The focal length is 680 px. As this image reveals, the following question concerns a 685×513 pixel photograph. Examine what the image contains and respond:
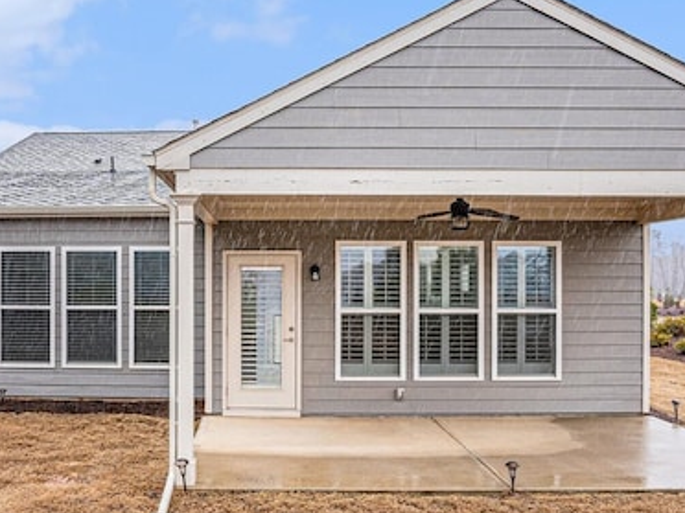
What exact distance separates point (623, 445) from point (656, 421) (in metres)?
1.42

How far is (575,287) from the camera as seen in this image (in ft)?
27.2

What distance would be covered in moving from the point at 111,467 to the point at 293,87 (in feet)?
12.2

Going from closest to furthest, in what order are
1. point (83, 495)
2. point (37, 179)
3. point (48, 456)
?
1. point (83, 495)
2. point (48, 456)
3. point (37, 179)

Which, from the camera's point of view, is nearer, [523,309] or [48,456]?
[48,456]

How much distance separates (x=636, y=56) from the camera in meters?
5.62

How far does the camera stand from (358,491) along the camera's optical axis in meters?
5.43

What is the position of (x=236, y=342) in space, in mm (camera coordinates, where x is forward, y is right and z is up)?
(8132, -1266, -1020)

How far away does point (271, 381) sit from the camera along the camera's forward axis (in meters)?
8.16

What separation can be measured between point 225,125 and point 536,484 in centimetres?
380

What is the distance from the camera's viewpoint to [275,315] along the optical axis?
8140mm

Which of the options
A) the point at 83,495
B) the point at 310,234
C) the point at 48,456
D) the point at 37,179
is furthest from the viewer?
the point at 37,179

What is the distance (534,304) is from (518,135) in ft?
10.7

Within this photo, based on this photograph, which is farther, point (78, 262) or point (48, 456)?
point (78, 262)

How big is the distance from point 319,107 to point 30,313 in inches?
215

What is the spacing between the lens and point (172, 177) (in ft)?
19.0

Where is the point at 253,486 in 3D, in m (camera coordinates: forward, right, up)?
(5.51, -0.71, -1.82)

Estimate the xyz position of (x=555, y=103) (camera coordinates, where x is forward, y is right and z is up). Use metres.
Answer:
(5.58, 1.75, 1.26)

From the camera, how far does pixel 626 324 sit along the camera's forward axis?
833 centimetres

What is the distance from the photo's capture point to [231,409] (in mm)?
8146

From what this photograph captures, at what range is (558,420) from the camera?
317 inches

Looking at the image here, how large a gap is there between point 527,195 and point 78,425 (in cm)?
545

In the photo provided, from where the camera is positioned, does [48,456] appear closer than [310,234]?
Yes
